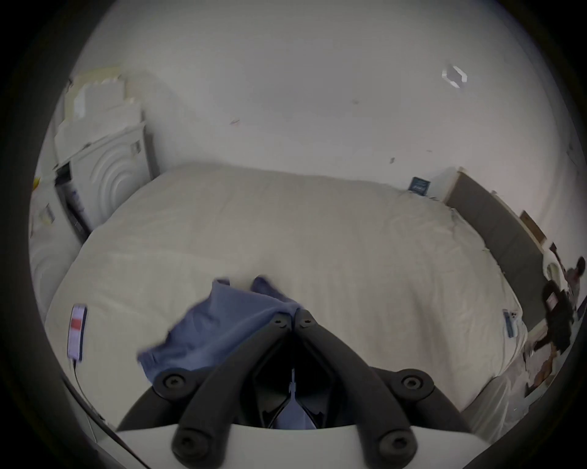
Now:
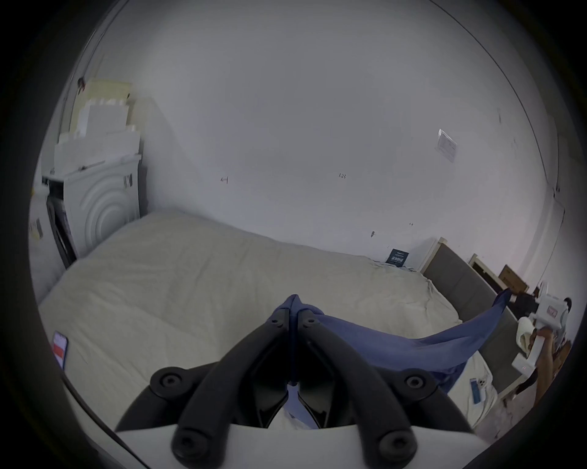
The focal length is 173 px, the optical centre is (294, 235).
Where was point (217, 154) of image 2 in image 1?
[222, 99]
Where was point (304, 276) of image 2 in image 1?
[330, 199]
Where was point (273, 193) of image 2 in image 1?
[285, 126]
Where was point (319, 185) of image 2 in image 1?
[331, 112]
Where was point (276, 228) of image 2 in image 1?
[293, 162]
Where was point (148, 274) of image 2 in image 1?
[169, 218]
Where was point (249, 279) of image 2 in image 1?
[274, 205]
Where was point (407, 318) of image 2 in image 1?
[437, 239]
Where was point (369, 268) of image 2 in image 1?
[393, 194]
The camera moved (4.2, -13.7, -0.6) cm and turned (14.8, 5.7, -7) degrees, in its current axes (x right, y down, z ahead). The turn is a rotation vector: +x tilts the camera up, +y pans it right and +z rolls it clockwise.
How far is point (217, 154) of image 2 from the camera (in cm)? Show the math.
Same point in image 1: (222, 99)
Lens distortion: too large to triangulate
Estimated depth ≈ 86.0 cm
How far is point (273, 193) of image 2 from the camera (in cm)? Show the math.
Same point in image 1: (285, 126)
Lens distortion: too large to triangulate
Estimated depth ≈ 96.9 cm
